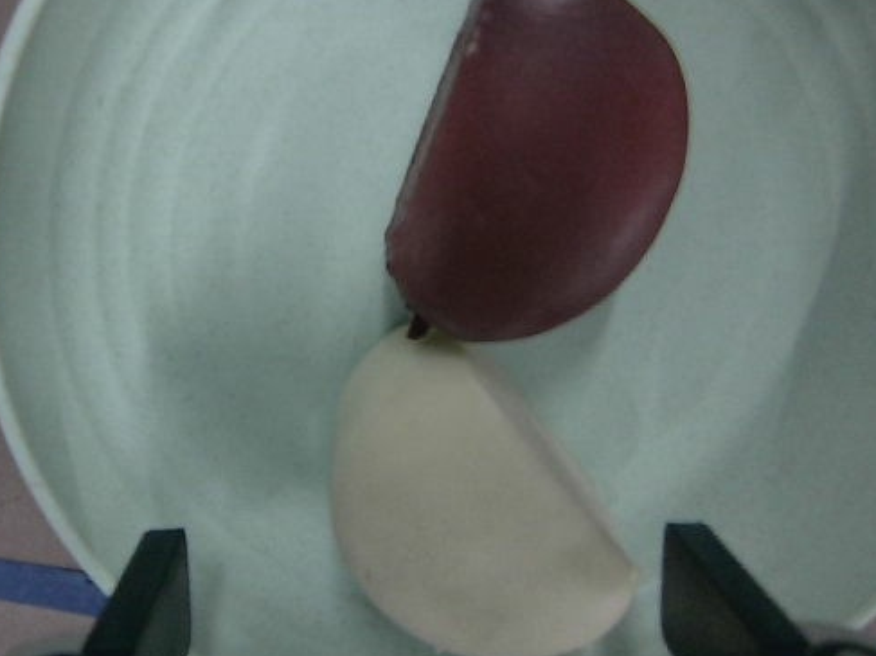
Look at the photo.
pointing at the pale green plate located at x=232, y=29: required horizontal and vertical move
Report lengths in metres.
Left 0.036 metres; up 0.100 metres.
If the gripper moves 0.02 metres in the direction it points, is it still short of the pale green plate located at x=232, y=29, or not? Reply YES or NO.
NO.
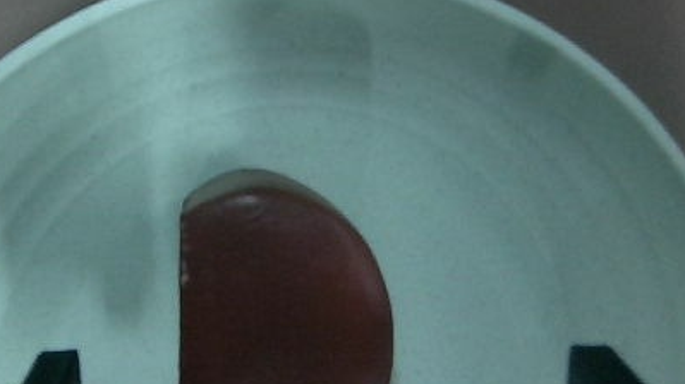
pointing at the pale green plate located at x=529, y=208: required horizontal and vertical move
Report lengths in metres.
Right 0.051 metres; up 0.025 metres.
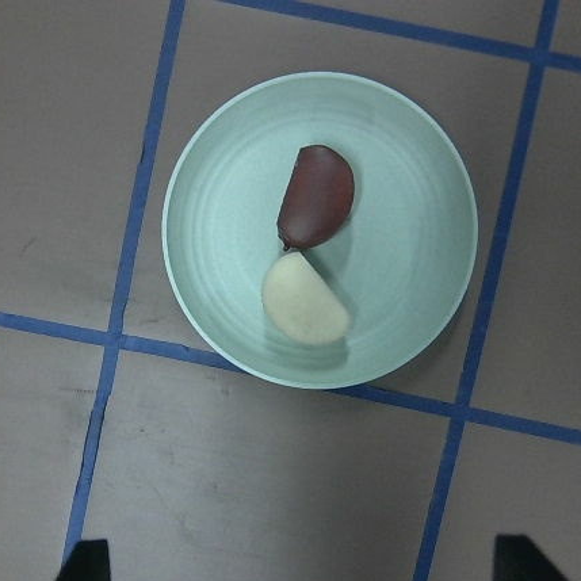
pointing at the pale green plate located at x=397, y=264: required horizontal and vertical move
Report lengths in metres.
Right 0.088 metres; up 0.071 metres.
